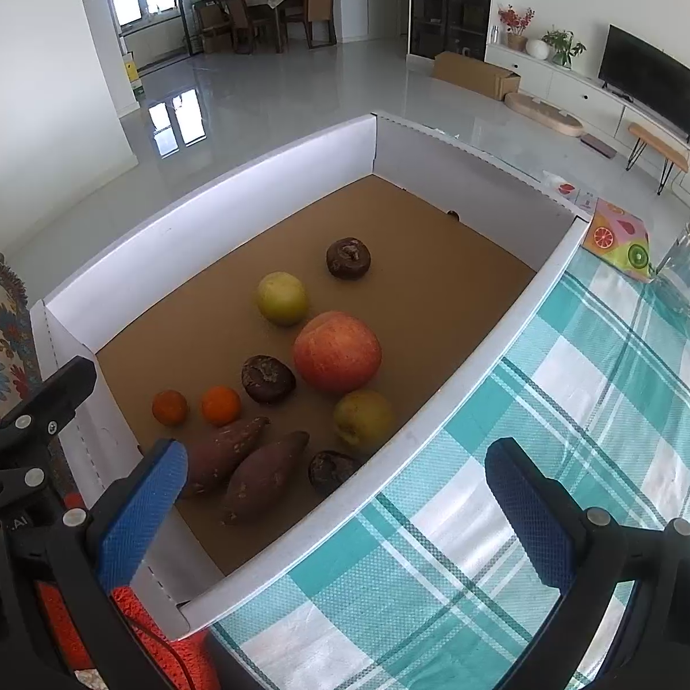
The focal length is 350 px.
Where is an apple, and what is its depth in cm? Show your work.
Position in the image: (337, 352)
Endpoints: (306, 323), (366, 383)
Size in the image = sqrt((366 - 306)**2 + (383 - 323)**2) = 85 px
Actual size ~ 6.4 cm
Distance = focal length * actual size / size in the image = 350 * 6.4 / 85 = 26.4 cm
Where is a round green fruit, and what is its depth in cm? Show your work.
Position in the image: (282, 297)
Endpoints: (255, 299), (309, 299)
Size in the image = 309 - 255 = 54 px
Actual size ~ 5.0 cm
Distance = focal length * actual size / size in the image = 350 * 5.0 / 54 = 32.4 cm
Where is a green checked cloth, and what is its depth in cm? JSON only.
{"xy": [616, 403], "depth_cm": 28.0}
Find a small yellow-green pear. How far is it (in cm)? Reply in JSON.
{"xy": [364, 417], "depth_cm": 24.5}
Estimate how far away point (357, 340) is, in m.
0.258
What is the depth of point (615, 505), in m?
0.226
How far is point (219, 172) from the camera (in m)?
1.496
